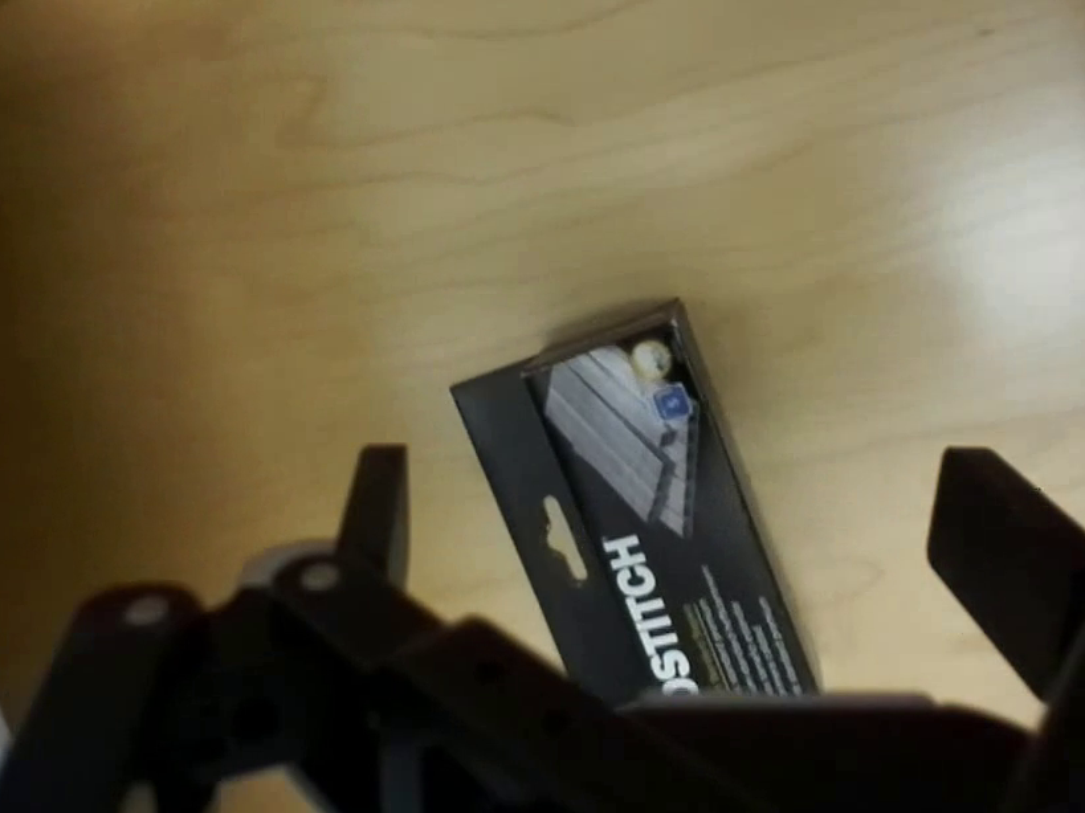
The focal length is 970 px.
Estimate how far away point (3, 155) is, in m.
0.31
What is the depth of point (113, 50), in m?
0.29
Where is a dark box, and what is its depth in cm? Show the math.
Pixel: (633, 514)
Opposite edges: (527, 574), (748, 494)
Apparent size = √((748 - 527)² + (574 - 494)²) = 235 px
Real size ≈ 6.9 cm
Distance from the camera = focal length · real size / apparent size = 970 · 6.9 / 235 = 28.5 cm
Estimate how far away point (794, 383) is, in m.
0.26
